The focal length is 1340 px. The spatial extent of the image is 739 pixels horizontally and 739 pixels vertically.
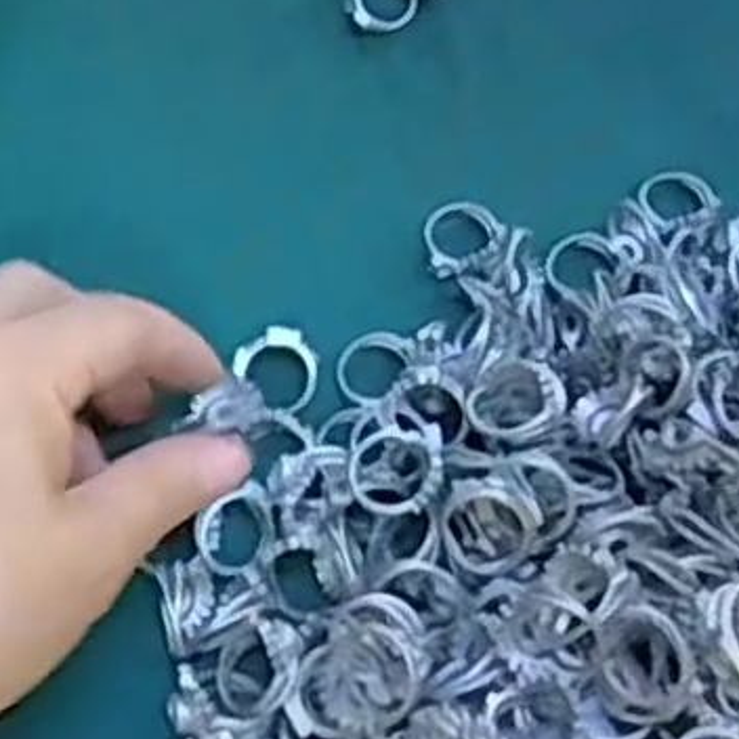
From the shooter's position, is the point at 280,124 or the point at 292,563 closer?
the point at 292,563

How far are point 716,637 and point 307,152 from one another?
0.177 meters

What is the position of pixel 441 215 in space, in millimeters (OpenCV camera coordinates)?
(20, -43, 372)

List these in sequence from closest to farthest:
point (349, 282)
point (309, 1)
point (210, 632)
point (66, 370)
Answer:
point (66, 370) < point (210, 632) < point (349, 282) < point (309, 1)

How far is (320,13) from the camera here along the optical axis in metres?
0.404

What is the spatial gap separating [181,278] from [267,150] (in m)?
0.047

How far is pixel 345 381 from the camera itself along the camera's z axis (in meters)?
0.349

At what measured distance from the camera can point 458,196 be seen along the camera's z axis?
0.375 m

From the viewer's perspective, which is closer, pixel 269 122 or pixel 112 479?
pixel 112 479

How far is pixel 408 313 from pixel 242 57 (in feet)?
0.335

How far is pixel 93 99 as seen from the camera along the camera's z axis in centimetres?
39.2

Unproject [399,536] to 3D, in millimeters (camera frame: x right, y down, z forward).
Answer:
(7, 39, 329)

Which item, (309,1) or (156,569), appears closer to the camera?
(156,569)

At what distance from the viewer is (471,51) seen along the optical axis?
404 millimetres

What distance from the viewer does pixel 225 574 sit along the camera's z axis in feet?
1.053

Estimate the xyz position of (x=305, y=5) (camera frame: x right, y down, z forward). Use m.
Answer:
(-0.020, -0.113, 0.405)

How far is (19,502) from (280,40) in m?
0.191

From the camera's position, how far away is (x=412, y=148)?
38.4 cm

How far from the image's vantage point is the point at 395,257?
0.366 m

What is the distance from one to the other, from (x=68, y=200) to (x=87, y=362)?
10.6 centimetres

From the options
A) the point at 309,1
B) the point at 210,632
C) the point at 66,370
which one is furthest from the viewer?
the point at 309,1

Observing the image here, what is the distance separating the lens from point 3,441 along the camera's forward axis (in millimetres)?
261
